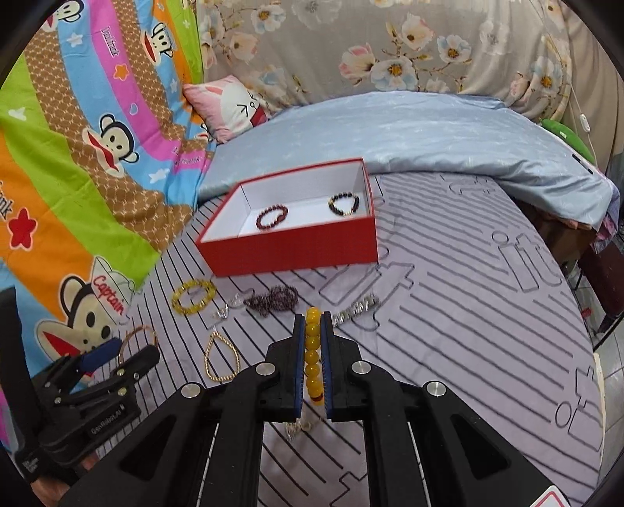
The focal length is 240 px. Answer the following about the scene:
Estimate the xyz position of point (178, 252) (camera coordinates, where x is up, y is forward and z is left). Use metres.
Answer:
(0.018, 0.408, 0.255)

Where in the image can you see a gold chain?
(220, 357)

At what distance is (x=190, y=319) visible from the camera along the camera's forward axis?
28.6 centimetres

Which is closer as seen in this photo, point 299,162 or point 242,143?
point 299,162

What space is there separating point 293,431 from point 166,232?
1.765ft

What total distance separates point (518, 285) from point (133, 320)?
0.536 m

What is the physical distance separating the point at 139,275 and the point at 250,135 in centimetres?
71.5

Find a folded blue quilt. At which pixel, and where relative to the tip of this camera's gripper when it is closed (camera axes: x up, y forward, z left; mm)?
(410,129), offset (395, 414, -258)

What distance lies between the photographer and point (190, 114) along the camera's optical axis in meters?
0.785

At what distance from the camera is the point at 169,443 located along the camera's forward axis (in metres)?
0.039

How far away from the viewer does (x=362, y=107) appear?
2.719 ft

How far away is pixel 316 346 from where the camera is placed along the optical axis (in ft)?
0.374

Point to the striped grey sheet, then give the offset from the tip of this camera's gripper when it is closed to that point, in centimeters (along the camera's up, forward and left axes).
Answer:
[468, 332], offset (-2.9, 5.9, -14.5)

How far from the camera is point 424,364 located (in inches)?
7.16

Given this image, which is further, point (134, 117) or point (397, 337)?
point (134, 117)

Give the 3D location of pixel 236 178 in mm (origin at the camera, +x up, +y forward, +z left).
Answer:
(192, 513, 176)

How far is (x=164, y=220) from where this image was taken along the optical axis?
0.513 m

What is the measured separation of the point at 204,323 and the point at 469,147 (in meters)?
0.601

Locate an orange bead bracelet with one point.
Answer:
(312, 351)

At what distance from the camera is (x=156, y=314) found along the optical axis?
0.304 m

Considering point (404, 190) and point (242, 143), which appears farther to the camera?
point (242, 143)
